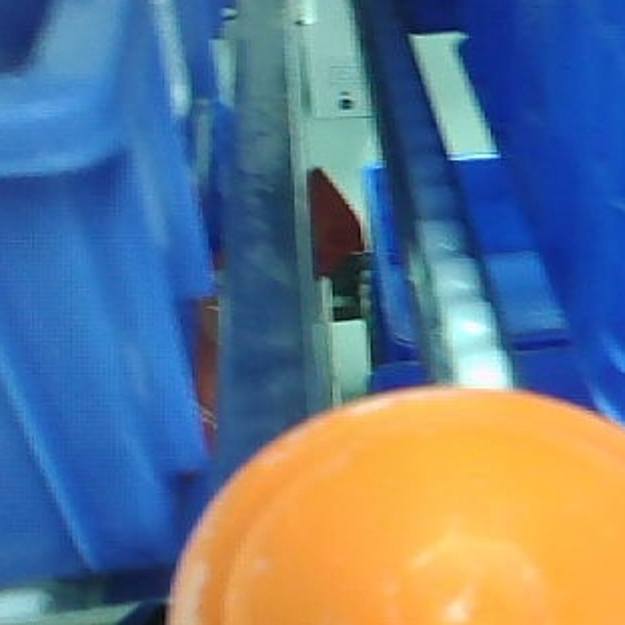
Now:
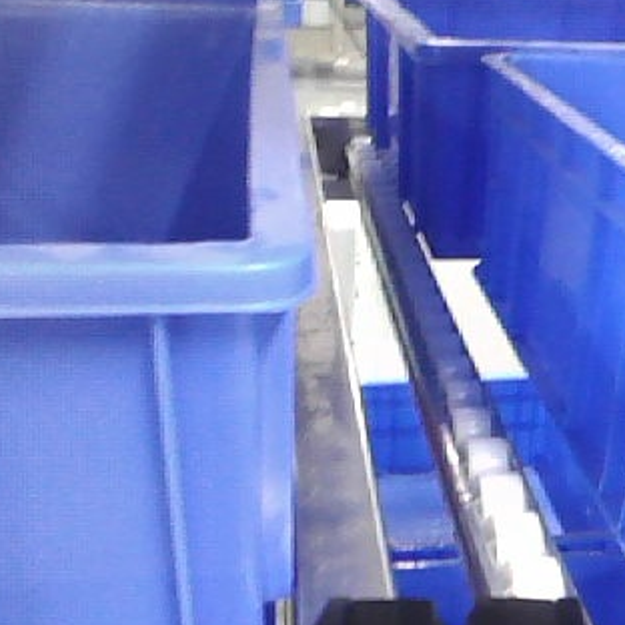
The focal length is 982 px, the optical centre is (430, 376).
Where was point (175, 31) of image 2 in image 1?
out of view
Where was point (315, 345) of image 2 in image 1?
[262, 152]
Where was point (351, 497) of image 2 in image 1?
[283, 343]
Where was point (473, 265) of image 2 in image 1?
[458, 40]
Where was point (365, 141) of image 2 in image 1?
out of view
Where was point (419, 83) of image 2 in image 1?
out of view
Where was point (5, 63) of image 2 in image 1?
out of view
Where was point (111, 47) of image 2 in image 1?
out of view
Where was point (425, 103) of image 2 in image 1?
out of view
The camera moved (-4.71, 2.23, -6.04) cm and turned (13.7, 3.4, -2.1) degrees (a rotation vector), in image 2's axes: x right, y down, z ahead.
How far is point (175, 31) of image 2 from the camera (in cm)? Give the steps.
In image 1: out of view, so can't triangulate
Depth ≈ 63.5 cm
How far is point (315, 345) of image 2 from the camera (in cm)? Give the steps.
In image 1: (262, 152)
Lens distortion: small
Without the rotation = (262, 152) rotated by (-13.7, -3.4, 2.1) degrees = (210, 382)
Disparity in x = 210 - 315 = -105 px
Pixels from centre = 210 - 430 = -220 px
Depth = (focal length · move right - pixels from centre · move ahead) / disparity = (982 · (-4.71) - (-220) · (-6.04)) / (-105) = (-4625.22 - 1328.8) / (-105) = -5954.02 / (-105) = 56.7 cm
